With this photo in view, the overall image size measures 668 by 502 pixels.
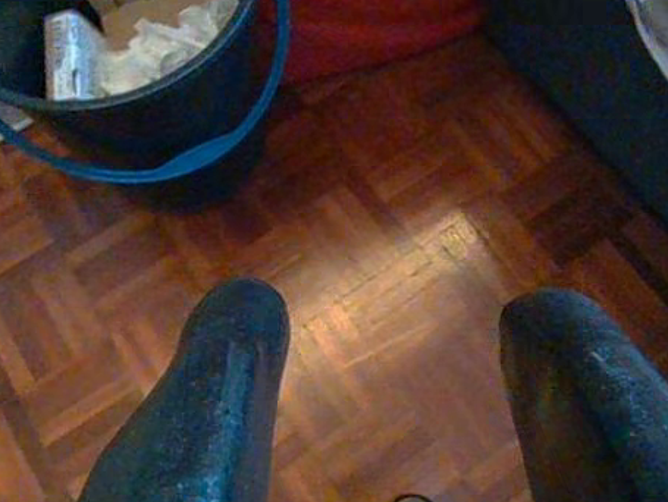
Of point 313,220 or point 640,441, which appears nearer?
point 640,441

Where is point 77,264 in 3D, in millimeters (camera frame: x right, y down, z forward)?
(-328, 19, 760)

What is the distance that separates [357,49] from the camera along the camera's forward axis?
78.5 centimetres

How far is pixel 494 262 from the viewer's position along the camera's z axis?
28.88 inches

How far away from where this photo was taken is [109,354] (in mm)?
715

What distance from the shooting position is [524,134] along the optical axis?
0.799m

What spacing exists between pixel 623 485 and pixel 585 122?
2.493 feet

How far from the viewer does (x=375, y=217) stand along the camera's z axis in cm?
76.2

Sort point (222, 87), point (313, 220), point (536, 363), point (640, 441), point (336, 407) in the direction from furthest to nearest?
point (313, 220)
point (336, 407)
point (222, 87)
point (536, 363)
point (640, 441)

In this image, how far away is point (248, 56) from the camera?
1.881 ft

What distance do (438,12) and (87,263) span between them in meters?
0.556

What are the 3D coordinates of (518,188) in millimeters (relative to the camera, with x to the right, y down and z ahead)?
(239, -80, 770)

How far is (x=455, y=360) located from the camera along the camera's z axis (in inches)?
27.18

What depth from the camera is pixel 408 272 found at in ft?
2.405

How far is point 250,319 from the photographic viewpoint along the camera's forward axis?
8.3 centimetres

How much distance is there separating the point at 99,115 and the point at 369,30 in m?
0.388

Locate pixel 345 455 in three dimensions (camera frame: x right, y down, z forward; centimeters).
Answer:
(1.2, 23.2, 65.6)

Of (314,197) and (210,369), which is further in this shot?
(314,197)

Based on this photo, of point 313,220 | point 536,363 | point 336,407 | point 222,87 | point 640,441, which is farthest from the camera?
point 313,220

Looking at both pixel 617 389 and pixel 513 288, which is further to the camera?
pixel 513 288

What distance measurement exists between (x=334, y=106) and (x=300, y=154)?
8.8cm

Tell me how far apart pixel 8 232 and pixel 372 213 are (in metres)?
0.474

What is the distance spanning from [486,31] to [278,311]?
82.5 cm
